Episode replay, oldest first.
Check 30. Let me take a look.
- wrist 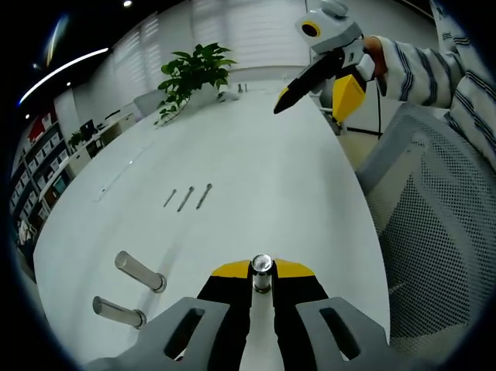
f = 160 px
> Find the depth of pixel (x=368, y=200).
24.6 cm.
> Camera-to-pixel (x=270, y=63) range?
179.4 cm.
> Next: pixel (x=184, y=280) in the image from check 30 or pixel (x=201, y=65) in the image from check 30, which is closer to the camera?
Pixel (x=184, y=280) in the image from check 30.
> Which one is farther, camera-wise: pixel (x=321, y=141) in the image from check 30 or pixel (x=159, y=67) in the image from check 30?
Pixel (x=159, y=67) in the image from check 30.
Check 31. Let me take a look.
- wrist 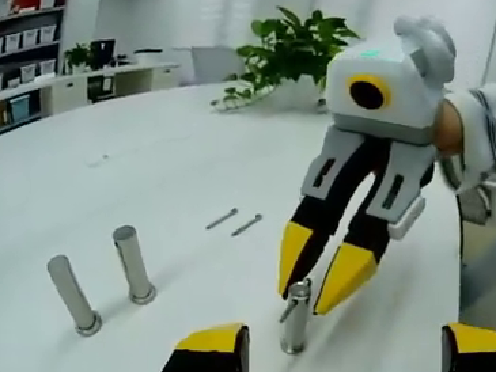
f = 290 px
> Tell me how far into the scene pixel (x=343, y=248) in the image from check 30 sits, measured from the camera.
16.1 cm.
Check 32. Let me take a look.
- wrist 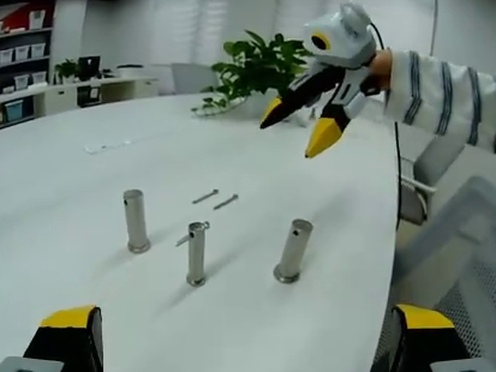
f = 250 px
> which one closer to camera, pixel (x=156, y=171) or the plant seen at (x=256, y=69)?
Pixel (x=156, y=171).
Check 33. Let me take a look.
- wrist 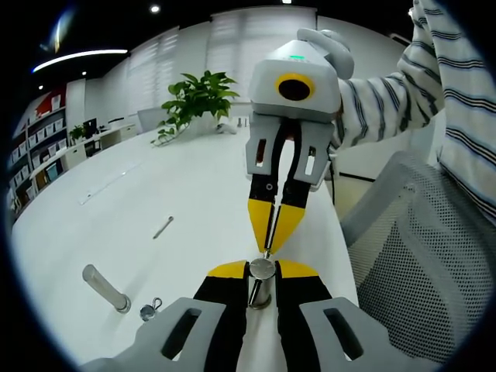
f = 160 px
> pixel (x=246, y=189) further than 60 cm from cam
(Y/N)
N.
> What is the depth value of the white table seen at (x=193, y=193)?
31.0 cm.
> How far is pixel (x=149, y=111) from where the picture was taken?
106.0 cm.
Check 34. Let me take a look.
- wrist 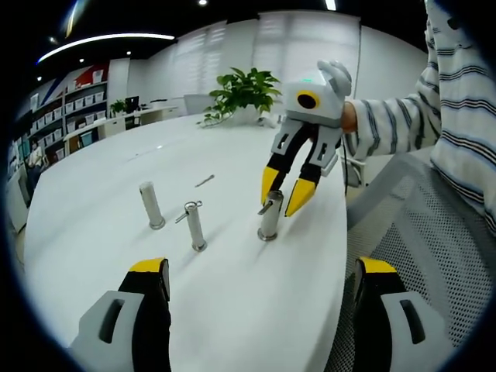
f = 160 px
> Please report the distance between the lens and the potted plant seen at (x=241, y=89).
77.2 cm.
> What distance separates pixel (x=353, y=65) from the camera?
154.9 cm.
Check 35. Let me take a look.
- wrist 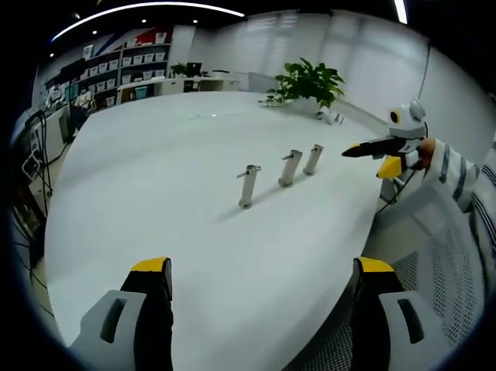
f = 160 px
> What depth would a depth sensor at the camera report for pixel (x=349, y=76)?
176.9 cm.
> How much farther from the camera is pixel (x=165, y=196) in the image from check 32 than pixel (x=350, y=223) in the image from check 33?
11.6 cm.
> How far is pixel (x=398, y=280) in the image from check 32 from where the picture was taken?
30.2 cm.
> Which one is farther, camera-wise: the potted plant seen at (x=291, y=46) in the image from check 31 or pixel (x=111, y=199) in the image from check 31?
The potted plant seen at (x=291, y=46) in the image from check 31.
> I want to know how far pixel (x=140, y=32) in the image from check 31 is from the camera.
428.8 cm.
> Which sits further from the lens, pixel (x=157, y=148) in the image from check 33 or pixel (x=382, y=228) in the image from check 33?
Pixel (x=157, y=148) in the image from check 33.
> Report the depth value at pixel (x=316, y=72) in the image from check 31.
85.3 cm.
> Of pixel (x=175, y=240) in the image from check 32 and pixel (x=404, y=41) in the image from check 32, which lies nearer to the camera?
Pixel (x=175, y=240) in the image from check 32.
